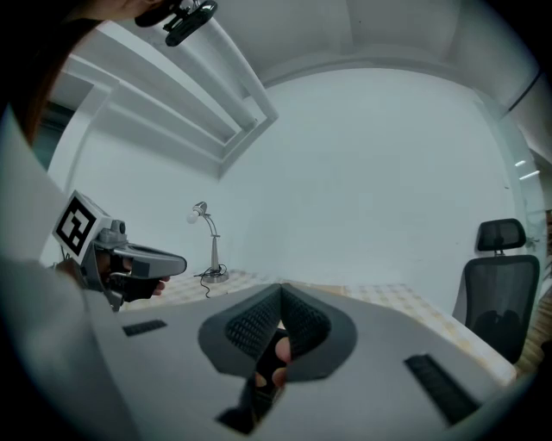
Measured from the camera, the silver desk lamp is 626 mm away.
